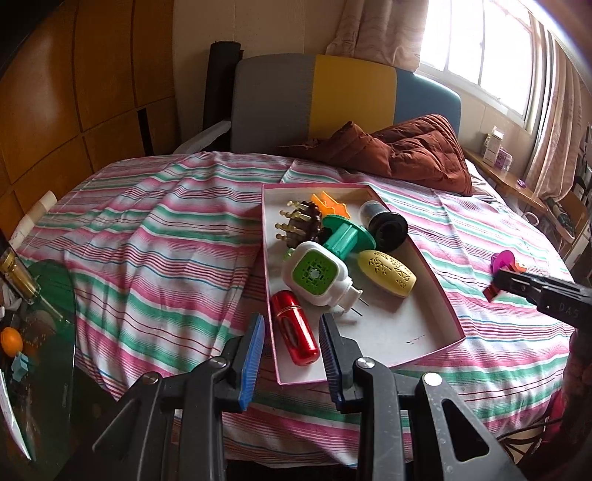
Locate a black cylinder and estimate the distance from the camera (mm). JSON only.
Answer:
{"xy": [387, 226], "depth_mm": 269}

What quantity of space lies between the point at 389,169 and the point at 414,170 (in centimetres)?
6.6

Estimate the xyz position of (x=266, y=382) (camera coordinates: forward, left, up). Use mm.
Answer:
(173, 21, -106)

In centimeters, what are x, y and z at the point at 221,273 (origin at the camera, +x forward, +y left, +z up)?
(26.0, 8.3, -1.8)

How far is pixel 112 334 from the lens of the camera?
0.18 metres

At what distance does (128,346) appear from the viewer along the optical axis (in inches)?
7.00

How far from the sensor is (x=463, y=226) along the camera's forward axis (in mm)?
374

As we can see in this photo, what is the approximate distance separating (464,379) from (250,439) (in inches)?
8.58

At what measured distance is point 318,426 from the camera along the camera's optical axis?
0.15 metres

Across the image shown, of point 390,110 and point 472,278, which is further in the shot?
point 390,110

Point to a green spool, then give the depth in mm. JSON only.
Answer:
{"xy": [346, 237], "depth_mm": 254}

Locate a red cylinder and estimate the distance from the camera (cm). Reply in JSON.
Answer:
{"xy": [295, 333], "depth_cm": 18.3}

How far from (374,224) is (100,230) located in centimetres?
47.0

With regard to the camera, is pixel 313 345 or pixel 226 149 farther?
pixel 226 149

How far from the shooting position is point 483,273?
282mm

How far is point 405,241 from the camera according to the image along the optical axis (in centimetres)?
27.5

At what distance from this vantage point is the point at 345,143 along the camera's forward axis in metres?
0.43

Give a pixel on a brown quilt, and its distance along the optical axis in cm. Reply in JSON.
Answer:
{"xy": [400, 152], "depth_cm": 50.0}

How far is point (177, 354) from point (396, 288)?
0.23 metres

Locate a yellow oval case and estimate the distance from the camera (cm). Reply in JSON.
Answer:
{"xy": [387, 272], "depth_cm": 23.0}

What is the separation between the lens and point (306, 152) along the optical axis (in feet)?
1.60

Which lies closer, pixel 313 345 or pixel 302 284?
pixel 313 345

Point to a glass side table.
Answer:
(41, 315)
